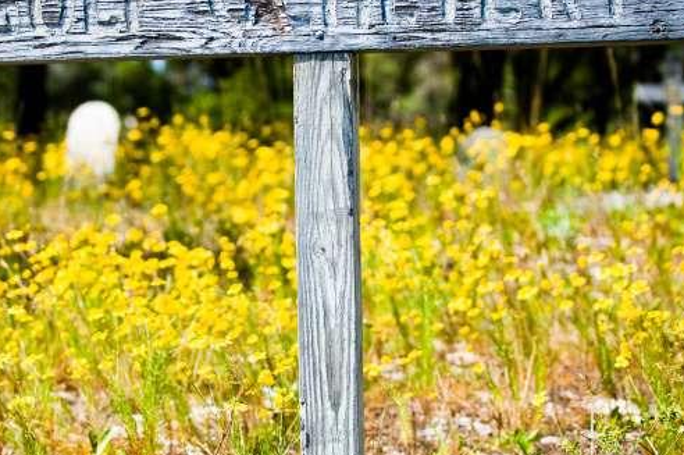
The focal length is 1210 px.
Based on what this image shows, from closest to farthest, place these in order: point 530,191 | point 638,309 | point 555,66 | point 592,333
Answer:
point 638,309, point 592,333, point 530,191, point 555,66

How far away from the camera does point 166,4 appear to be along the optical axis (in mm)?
2781

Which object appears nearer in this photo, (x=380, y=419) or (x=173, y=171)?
(x=380, y=419)

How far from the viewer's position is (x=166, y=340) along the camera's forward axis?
3.71m

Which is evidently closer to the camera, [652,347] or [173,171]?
[652,347]

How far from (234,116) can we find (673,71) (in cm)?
384

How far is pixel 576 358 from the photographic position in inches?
185

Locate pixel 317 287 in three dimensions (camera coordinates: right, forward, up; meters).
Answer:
(-0.06, 2.82, -0.14)

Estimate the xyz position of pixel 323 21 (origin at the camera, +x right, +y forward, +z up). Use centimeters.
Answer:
(-4, 275, 47)

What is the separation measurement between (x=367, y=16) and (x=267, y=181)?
11.7ft

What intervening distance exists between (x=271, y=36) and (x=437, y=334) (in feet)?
8.51

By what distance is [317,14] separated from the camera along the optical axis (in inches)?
108

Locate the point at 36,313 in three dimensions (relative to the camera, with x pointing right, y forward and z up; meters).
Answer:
(-1.20, 4.71, -0.34)

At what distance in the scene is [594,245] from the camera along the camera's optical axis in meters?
6.40

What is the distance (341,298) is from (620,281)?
1.96 meters

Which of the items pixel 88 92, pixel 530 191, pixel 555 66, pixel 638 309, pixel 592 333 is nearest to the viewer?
pixel 638 309

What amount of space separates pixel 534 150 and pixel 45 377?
183 inches

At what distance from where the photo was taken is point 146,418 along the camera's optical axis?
3563 millimetres

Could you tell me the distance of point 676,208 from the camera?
22.9ft

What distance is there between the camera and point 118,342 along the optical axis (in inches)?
153

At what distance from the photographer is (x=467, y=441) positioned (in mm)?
4038

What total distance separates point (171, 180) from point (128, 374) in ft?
11.9

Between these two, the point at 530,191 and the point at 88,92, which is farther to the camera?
the point at 88,92
